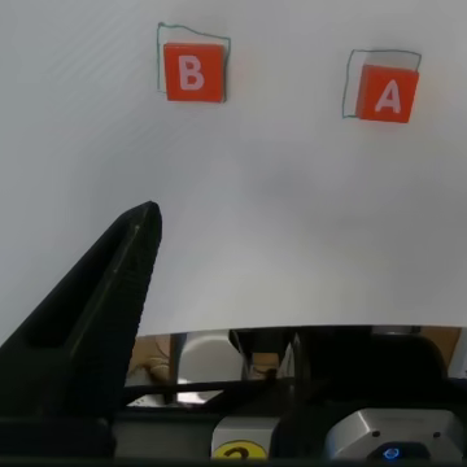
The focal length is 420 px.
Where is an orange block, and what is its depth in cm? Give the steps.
Location: (193, 60)
Edge pixels: (165, 71), (224, 73)
Size in the image = √((224 - 165)² + (73 - 71)²) = 59 px
Physical size ≈ 3.1 cm
Depth = focal length · physical size / size in the image = 420 · 3.1 / 59 = 22.1 cm
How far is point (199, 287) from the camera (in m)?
0.31
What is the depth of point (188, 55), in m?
0.22
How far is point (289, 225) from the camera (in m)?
0.29
